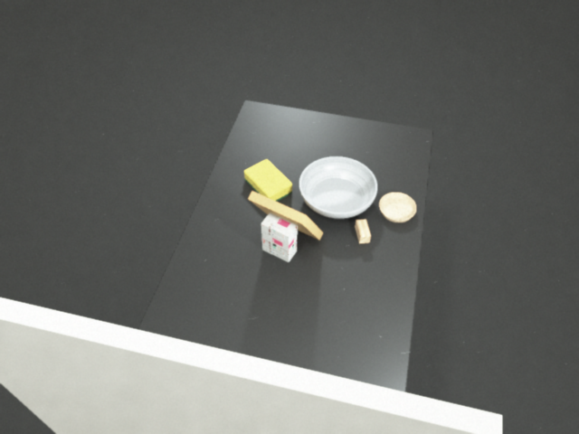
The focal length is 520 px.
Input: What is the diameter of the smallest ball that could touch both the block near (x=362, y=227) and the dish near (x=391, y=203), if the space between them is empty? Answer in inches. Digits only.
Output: 2.0
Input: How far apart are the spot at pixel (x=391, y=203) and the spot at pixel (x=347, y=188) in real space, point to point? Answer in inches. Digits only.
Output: 4.4
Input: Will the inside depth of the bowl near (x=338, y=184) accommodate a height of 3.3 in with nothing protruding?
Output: No
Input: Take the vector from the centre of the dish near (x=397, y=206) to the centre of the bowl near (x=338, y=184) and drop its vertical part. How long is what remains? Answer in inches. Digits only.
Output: 5.8
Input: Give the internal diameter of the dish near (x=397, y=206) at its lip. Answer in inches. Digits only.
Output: 3.3
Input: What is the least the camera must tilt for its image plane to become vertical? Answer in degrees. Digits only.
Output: 51
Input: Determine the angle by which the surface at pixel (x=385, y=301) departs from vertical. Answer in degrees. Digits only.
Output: 90
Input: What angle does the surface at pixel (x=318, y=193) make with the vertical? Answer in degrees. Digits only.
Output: 90
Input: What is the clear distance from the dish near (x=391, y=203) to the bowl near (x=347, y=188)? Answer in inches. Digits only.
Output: 0.8
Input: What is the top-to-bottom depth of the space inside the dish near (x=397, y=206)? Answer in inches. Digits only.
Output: 0.5
